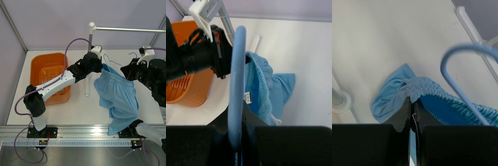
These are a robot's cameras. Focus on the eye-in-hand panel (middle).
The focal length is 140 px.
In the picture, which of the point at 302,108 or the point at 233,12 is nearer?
the point at 302,108

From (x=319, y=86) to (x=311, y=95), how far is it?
0.161 feet

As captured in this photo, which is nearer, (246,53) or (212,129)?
(212,129)

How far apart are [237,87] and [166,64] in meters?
0.193

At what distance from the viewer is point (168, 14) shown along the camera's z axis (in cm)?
82.8

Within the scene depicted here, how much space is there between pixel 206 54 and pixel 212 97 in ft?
1.272

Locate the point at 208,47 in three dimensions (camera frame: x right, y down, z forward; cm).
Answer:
(-7.7, -6.8, 25.2)

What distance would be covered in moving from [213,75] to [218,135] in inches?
24.84

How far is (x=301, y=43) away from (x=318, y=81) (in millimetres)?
194

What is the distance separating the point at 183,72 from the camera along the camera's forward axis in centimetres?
24.4

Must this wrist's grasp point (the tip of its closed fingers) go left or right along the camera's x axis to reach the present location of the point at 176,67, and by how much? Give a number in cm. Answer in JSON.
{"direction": "left", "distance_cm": 11.4}

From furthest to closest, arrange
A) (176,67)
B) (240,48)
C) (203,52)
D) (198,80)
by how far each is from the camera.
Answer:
1. (198,80)
2. (203,52)
3. (176,67)
4. (240,48)

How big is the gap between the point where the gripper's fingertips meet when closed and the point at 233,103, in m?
0.074

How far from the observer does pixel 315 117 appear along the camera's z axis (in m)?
0.494

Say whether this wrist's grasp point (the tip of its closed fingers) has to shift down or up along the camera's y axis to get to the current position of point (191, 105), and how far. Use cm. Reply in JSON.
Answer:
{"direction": "down", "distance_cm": 7.4}

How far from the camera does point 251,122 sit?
0.271 ft

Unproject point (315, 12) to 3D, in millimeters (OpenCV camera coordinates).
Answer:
(300, -321, 632)

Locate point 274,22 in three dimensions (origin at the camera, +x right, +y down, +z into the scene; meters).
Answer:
(0.132, -0.310, 0.702)

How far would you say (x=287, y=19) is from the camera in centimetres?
69.7

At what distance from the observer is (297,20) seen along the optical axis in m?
0.677

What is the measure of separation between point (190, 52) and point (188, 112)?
451mm

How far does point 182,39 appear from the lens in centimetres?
70.4

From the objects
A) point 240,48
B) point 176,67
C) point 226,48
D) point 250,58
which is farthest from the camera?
point 250,58

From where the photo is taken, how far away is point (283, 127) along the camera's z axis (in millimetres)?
34

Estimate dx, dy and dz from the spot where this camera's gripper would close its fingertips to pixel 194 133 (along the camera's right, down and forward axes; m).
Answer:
(-0.001, -0.009, -0.117)

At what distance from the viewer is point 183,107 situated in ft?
2.041

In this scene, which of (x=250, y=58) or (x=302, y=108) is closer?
(x=250, y=58)
